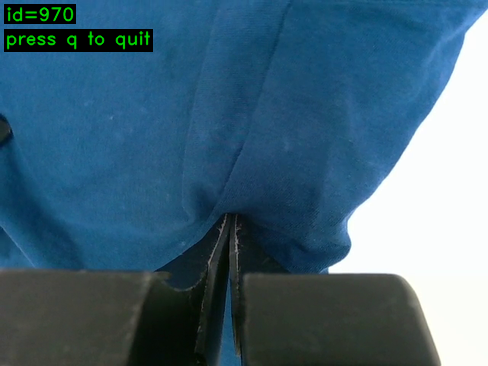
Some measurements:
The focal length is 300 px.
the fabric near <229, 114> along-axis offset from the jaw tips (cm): 2.2
